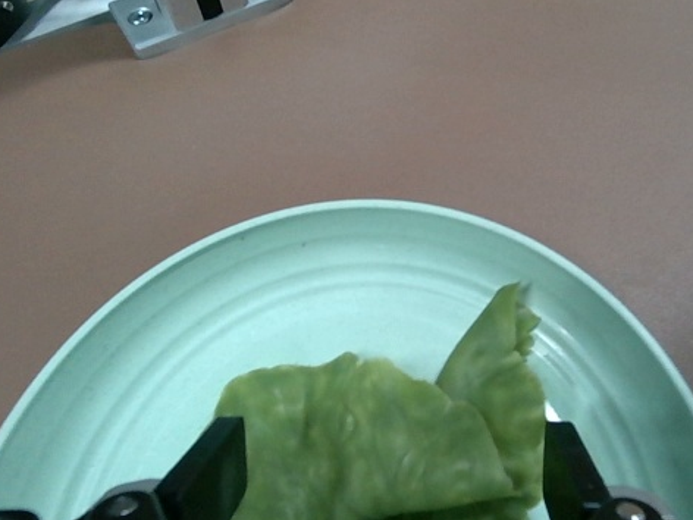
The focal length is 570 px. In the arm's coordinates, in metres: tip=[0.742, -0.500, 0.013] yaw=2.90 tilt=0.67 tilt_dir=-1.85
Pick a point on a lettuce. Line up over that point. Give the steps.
Lettuce: at (382, 466)
Going straight down, the gripper lands at: (394, 453)
Offset right in the picture ≈ -0.003 m
Offset up in the picture ≈ -0.006 m
Picture right, in the arm's axes = (cos(yaw), sin(yaw)) = (cos(2.90), sin(2.90)) = (-0.971, 0.239)
Picture up, in the arm's axes = (-sin(yaw), cos(yaw)) = (-0.239, -0.971)
Move = offset right × picture right + offset up × picture up = -0.003 × (-0.971, 0.239) + (-0.006) × (-0.239, -0.971) = (0.004, 0.005) m
New position = tip + move = (0.742, -0.500) + (0.004, 0.005) = (0.746, -0.495) m
Length of the move = √(0.004² + 0.005²) = 0.006 m
Lined up before the move (within 0.02 m)? 0.006 < 0.02, so yes
